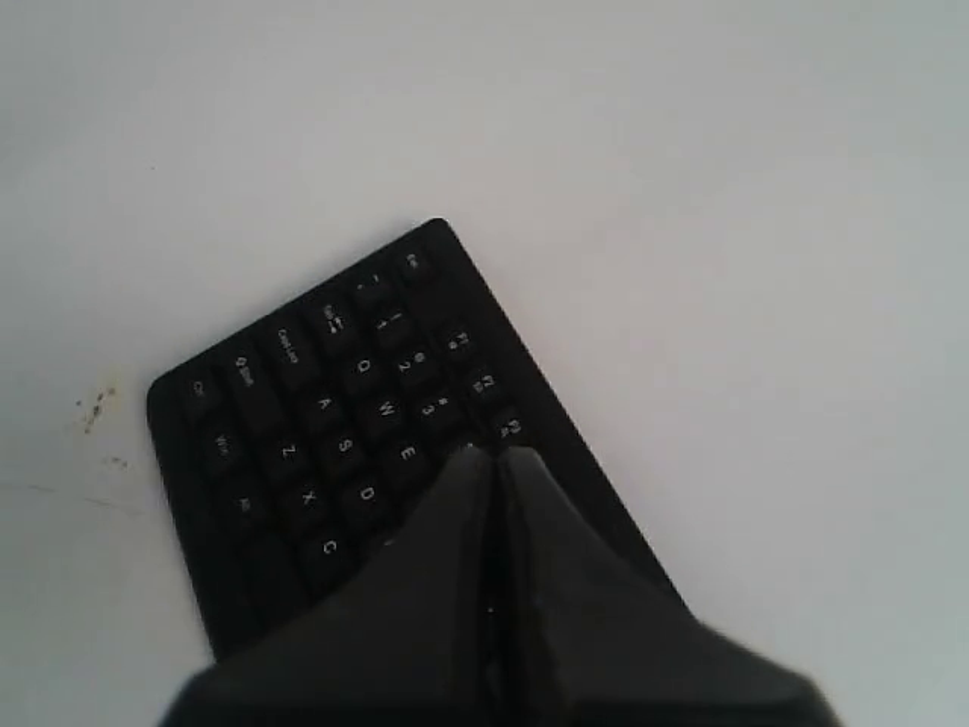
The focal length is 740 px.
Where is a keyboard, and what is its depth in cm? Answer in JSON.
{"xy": [305, 432], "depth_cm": 27.1}
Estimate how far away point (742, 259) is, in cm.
28.8
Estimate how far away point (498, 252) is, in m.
0.302
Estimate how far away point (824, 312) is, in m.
0.276
